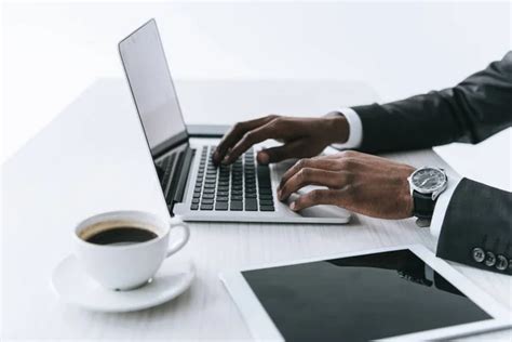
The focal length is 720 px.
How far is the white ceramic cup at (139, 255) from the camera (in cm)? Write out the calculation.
Edges: (74, 235), (190, 235)
Physical size ≈ 13.5 cm
Apparent size = 190 - 74 = 116 px
Depth = focal length · physical size / apparent size = 720 · 13.5 / 116 = 83.8 cm
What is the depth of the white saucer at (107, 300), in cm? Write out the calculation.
Edges: (51, 283), (191, 283)
Physical size ≈ 16.9 cm
Apparent size = 191 - 51 = 140 px
Depth = focal length · physical size / apparent size = 720 · 16.9 / 140 = 86.9 cm
